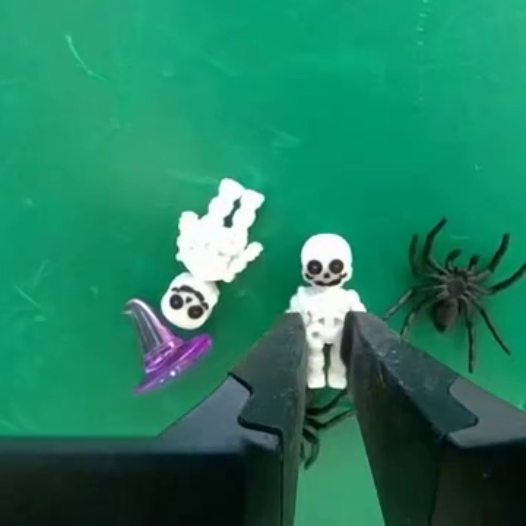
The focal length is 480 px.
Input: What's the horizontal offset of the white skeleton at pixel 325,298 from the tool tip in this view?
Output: 0.3 centimeters left
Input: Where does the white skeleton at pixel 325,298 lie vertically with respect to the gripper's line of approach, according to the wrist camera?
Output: 1.0 centimeters up
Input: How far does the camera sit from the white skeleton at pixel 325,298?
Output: approx. 10.6 centimeters
